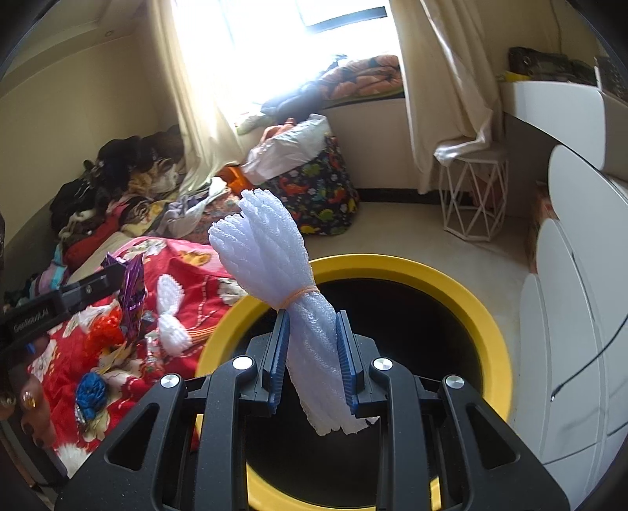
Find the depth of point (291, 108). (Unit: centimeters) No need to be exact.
124 centimeters.

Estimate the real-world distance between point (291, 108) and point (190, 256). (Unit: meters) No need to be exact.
1.19 meters.

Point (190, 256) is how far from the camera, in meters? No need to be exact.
0.46 meters.

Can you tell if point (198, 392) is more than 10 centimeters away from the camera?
No.

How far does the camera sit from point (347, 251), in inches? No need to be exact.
47 inches.

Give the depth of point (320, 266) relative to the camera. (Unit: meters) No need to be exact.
0.27 meters.

